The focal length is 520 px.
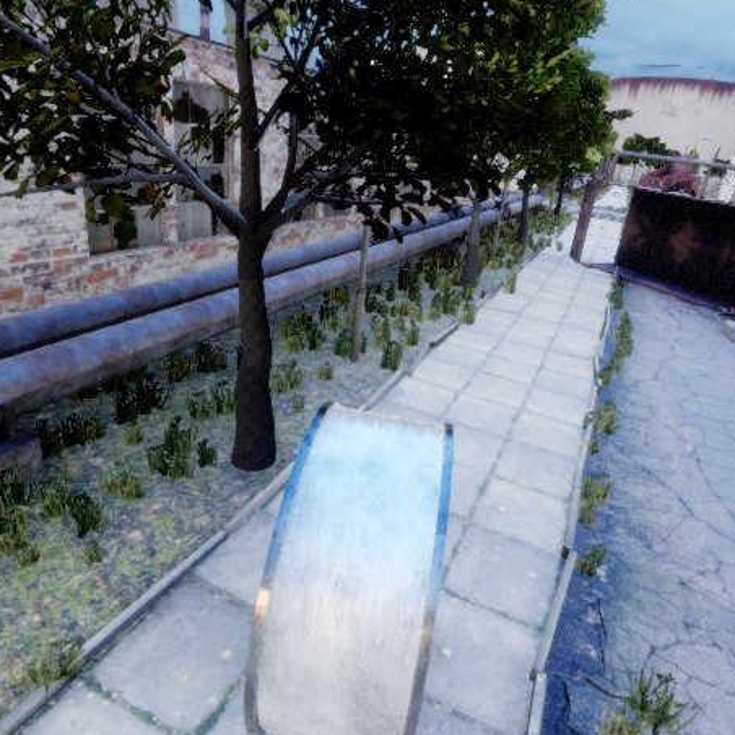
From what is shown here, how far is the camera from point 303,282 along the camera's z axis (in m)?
9.33

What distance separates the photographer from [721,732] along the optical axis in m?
3.83

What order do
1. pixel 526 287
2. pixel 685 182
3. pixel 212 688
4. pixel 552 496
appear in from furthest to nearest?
1. pixel 685 182
2. pixel 526 287
3. pixel 552 496
4. pixel 212 688

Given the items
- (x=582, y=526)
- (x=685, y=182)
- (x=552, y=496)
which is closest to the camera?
(x=582, y=526)

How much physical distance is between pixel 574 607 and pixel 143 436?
5.20 m

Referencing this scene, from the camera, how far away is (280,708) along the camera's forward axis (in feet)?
9.36

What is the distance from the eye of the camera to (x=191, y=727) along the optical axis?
3702 millimetres

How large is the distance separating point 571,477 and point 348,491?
4.65m

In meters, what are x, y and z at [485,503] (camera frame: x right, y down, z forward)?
(1.38, 1.55, 6.02)

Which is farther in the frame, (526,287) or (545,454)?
(526,287)

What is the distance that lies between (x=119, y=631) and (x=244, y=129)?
14.5ft

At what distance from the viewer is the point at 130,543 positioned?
201 inches

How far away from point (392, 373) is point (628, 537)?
449 cm

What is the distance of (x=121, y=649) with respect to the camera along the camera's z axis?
164 inches

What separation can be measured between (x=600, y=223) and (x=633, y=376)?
27.2m

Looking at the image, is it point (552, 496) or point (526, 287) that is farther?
point (526, 287)

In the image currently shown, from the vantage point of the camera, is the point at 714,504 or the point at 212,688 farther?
the point at 714,504

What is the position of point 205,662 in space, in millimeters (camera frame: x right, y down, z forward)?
(-1184, 2184, 4116)

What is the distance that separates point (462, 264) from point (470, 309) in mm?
4856

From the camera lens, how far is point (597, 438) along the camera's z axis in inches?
280

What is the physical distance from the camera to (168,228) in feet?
34.8

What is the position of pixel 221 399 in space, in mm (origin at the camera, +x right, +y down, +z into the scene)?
(-1973, 413, 7391)

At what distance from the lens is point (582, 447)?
7.02 meters
